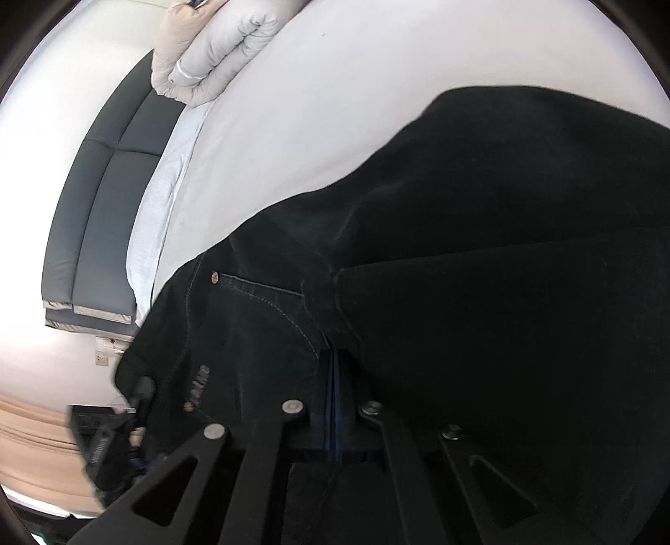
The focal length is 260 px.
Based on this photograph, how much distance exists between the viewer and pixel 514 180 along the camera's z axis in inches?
3.16

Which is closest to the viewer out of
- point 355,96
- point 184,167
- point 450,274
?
point 450,274

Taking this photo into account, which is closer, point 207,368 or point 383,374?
point 383,374

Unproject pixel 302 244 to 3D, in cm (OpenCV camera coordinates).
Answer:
(-2.3, -3.1, 16.5)

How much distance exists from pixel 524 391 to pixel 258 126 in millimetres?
379

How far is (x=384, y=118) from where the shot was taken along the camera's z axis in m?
0.139

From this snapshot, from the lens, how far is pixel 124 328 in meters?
1.003

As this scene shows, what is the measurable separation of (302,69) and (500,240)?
343 millimetres

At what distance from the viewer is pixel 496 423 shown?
0.233ft

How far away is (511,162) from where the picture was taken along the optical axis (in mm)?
80

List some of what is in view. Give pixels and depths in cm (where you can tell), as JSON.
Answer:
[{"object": "pants", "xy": [481, 251]}, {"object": "dark padded headboard", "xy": [101, 201]}, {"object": "white bed", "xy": [335, 105], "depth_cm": 17.8}]

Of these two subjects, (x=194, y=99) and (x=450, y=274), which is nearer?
(x=450, y=274)

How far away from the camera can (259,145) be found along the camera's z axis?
10.40 inches

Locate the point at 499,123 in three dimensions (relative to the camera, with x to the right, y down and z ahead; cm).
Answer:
(7.2, -7.6, 8.1)

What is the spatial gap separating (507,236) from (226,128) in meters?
0.561

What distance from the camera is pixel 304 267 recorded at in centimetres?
16.1

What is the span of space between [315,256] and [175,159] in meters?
1.162

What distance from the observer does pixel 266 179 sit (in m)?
0.228
